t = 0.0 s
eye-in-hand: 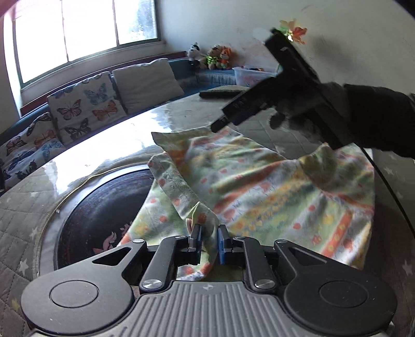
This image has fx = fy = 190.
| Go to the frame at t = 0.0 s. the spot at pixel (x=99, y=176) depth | 288 mm |
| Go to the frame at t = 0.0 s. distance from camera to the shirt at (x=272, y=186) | 236 mm |
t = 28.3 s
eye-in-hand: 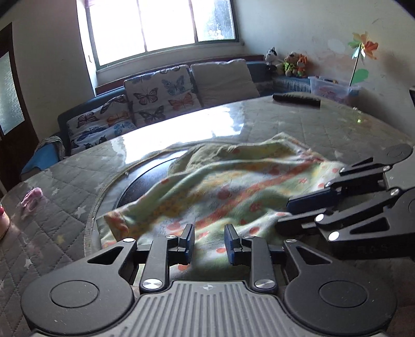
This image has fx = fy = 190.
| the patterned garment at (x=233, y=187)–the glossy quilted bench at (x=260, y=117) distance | 304 mm |
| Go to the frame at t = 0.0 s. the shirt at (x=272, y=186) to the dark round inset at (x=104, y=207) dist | 225 mm |
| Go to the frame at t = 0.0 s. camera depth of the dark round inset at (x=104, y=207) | 233 mm |
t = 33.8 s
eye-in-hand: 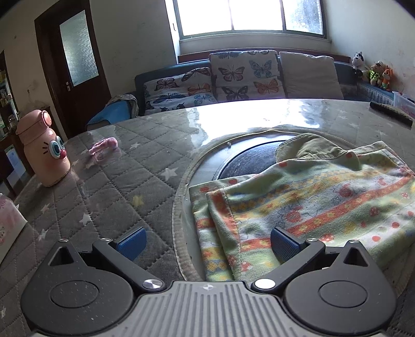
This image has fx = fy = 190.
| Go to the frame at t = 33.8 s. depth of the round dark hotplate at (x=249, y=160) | 266 mm |
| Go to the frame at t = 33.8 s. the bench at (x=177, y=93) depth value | 1492 mm |
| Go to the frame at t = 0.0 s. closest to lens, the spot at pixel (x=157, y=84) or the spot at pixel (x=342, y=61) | the spot at pixel (x=342, y=61) |
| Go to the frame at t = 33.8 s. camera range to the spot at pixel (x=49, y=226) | 208 mm |
